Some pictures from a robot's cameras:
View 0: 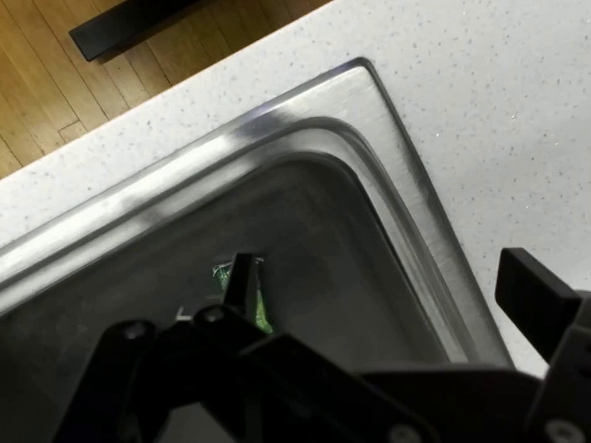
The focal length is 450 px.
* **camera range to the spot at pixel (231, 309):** 11.5 centimetres
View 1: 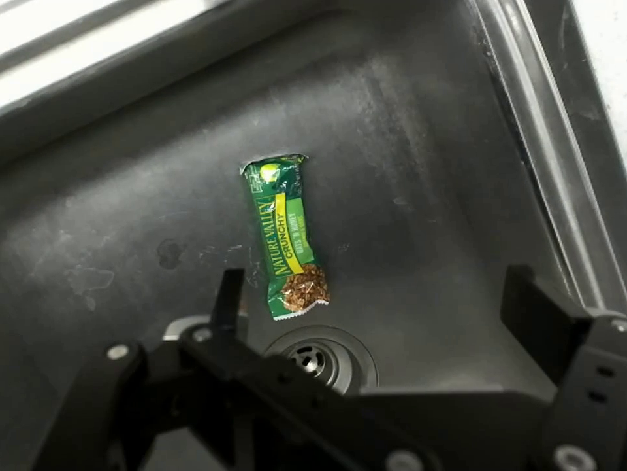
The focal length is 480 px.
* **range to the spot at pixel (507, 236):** 34.6 centimetres
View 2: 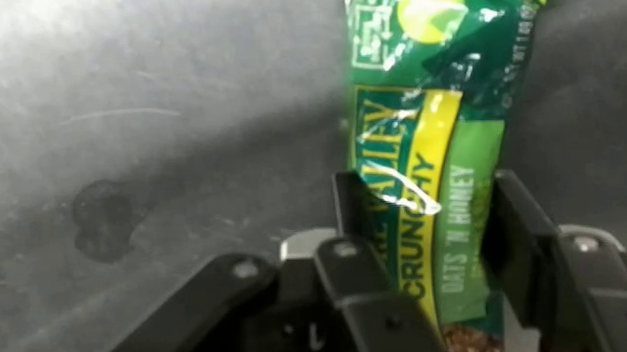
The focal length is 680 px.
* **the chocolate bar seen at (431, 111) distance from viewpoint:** 14.9 centimetres
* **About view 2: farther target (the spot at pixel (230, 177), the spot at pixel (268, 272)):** The spot at pixel (230, 177)
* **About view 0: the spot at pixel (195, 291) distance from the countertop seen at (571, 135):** 37.9 centimetres
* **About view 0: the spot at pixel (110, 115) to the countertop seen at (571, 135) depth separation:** 71.8 centimetres
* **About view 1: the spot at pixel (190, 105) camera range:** 35.8 centimetres
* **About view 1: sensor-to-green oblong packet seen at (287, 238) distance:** 36.8 centimetres
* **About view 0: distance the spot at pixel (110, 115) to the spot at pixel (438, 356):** 97.4 centimetres
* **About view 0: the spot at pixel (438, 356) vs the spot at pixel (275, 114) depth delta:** 9.6 centimetres
